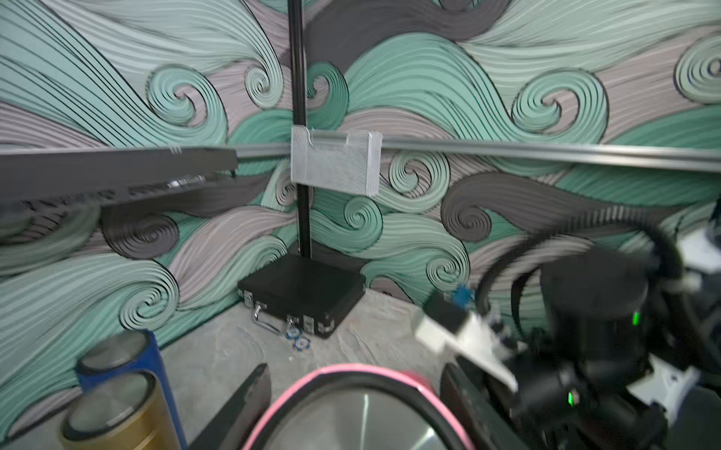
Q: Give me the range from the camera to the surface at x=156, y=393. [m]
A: 0.226 metres
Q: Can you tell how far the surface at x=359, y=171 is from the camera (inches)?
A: 26.1 inches
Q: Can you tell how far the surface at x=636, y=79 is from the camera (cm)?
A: 43.3 centimetres
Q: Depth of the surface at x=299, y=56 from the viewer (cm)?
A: 73.5 centimetres
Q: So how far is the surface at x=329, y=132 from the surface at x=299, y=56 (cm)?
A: 23.7 centimetres
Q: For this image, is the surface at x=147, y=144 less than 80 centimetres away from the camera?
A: Yes
